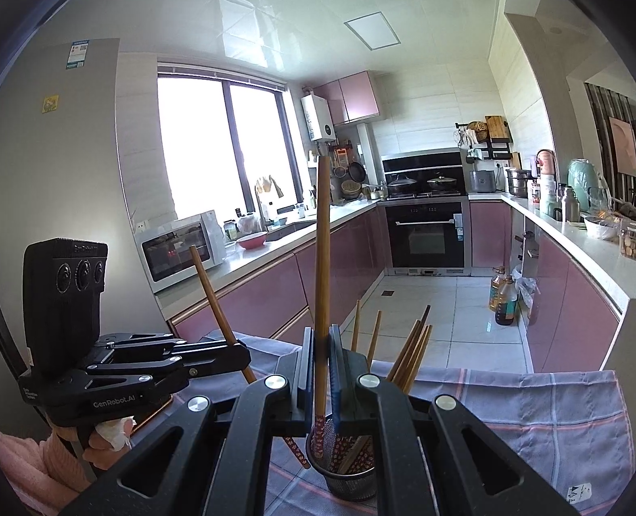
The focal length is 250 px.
Q: Tell me if point 446,372 is farther away than point 433,313. True or false?
A: False
Q: Find the depth of point 426,384. Tell me briefly.
A: Point 426,384 sits 0.32 meters from the camera.
Q: Which is the more faraway one, point 293,112 or point 143,321? Answer in a sentence.
A: In terms of distance to the camera, between point 293,112 and point 143,321 the larger belongs to point 293,112.
